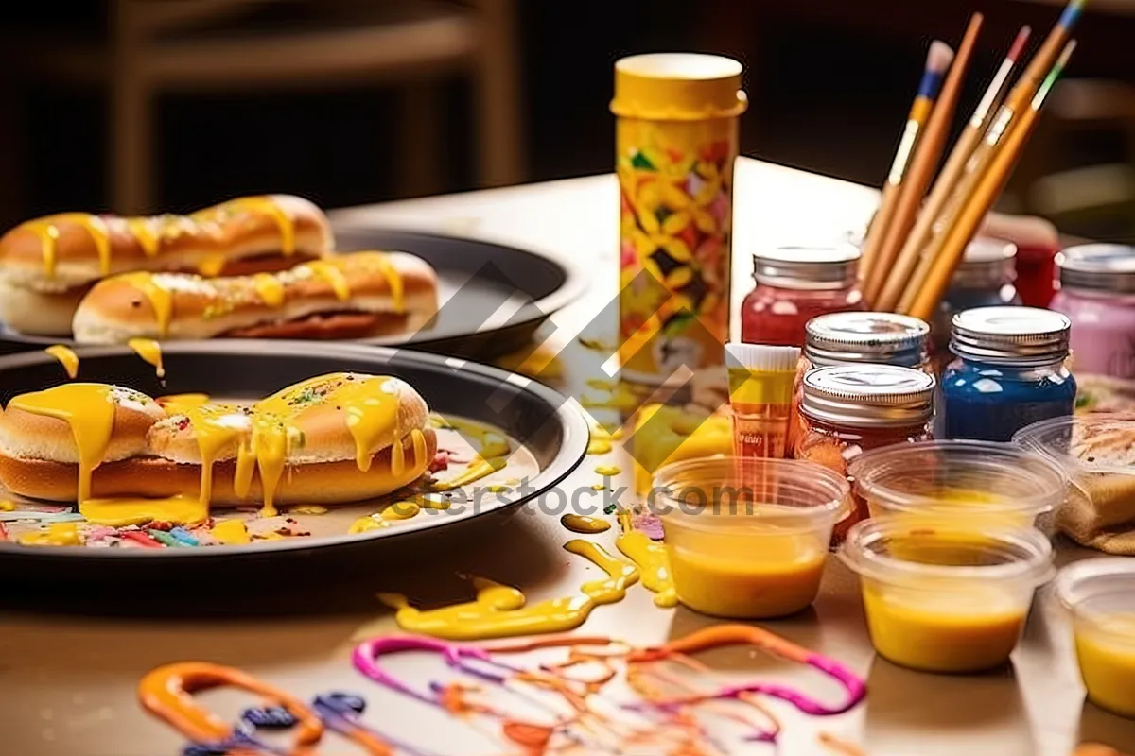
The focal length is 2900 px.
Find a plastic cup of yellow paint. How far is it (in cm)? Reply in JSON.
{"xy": [947, 589], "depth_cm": 89.1}
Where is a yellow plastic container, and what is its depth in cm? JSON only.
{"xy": [674, 208], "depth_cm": 113.5}
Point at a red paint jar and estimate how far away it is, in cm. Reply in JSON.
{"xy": [861, 417], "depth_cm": 96.3}
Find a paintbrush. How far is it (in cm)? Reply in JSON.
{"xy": [923, 163], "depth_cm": 112.9}
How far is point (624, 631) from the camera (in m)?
0.928
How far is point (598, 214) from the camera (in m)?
1.466
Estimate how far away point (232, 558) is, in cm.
92.1
